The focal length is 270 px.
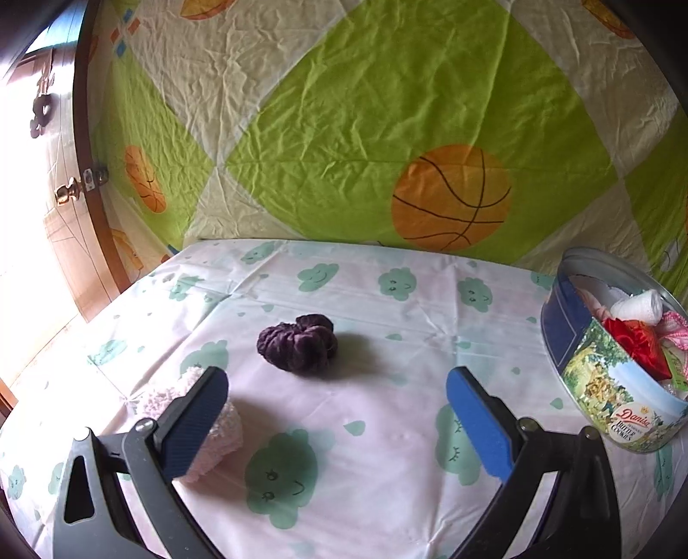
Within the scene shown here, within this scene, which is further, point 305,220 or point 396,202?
point 305,220

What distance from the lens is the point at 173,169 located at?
35.5cm

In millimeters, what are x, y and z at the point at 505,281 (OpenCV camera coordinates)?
(217, -16, 286)

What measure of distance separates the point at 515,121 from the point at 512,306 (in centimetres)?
20.6

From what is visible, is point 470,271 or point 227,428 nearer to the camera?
point 227,428

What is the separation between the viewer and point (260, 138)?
0.283 m

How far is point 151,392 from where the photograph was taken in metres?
0.141

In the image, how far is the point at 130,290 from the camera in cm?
32.2

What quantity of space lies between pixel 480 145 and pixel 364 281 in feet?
0.680

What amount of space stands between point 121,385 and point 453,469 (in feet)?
0.924

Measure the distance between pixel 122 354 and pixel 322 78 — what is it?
37.6 cm

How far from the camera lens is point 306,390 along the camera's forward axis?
0.184 metres

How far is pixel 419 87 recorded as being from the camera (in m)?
0.198

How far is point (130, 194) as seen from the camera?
450 mm

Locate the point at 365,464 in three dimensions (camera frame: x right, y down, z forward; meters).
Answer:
(0.017, 0.103, 0.134)

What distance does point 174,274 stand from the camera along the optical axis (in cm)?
35.6

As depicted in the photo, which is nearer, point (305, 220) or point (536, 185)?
point (536, 185)

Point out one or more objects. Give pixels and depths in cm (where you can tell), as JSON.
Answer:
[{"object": "knob", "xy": [69, 193]}, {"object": "round cookie tin", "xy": [611, 387]}, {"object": "cloud-print sheet", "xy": [370, 430], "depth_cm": 15.3}, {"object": "dark purple scrunchie", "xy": [298, 342], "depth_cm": 18.2}]
